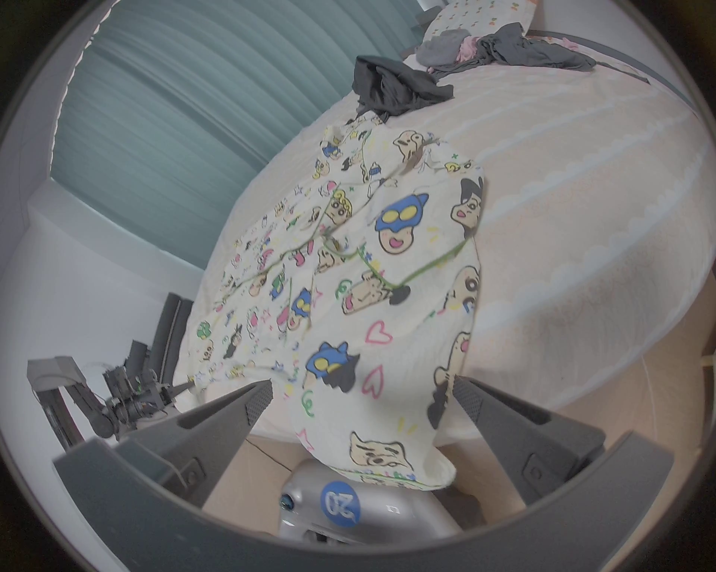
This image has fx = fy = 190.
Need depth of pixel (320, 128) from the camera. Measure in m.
About 0.67 metres from the camera.
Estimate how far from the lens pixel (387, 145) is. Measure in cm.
I'd say 21 centimetres.
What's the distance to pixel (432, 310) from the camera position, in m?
Its depth is about 0.12 metres.
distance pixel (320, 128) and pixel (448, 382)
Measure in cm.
Best guess: 95 centimetres.
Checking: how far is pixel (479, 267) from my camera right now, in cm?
Close to 12 centimetres.
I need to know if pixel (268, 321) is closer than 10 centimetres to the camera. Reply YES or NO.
NO
